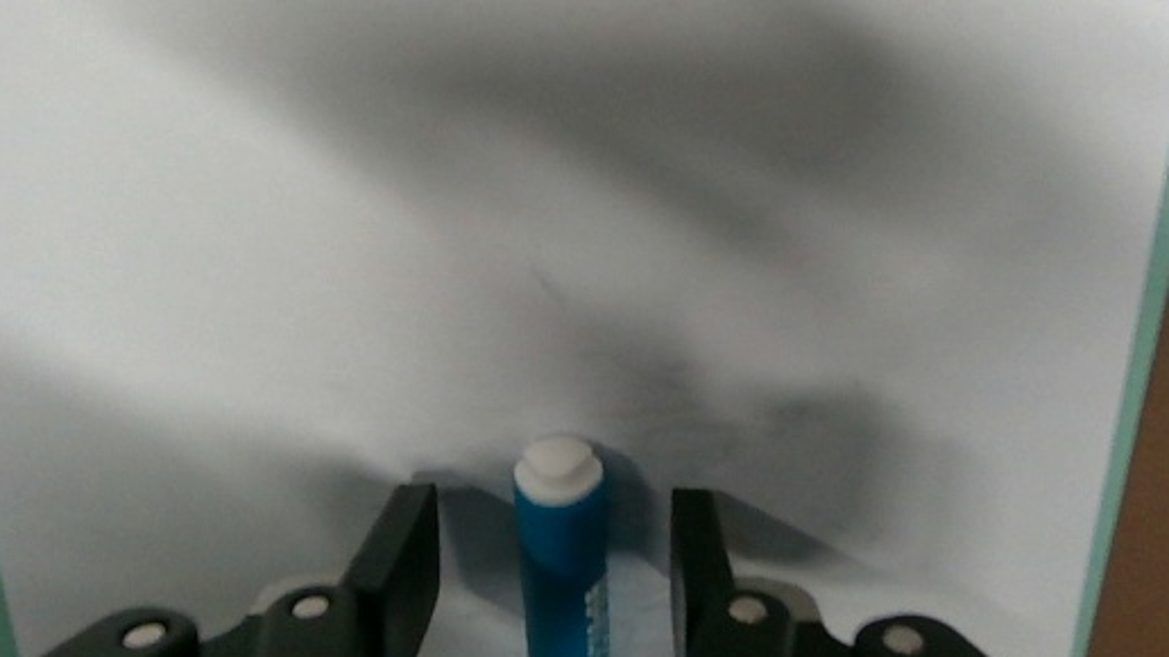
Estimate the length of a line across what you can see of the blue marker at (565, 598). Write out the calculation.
True span ≈ 1.4 cm
Endpoints: (525, 599), (606, 598)
Span in pixels = sqrt((606 - 525)^2 + (599 - 598)^2) = 81 px
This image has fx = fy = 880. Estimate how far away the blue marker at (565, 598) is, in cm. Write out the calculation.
Depth = focal length * true span / span in pixels = 880 * 1.4 / 81 = 15.2 cm
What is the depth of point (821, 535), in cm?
15.8
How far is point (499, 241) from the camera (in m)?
0.147
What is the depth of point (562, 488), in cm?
14.2
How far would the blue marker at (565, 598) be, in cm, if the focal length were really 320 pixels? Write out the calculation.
Depth = focal length * true span / span in pixels = 320 * 1.4 / 81 = 5.5 cm
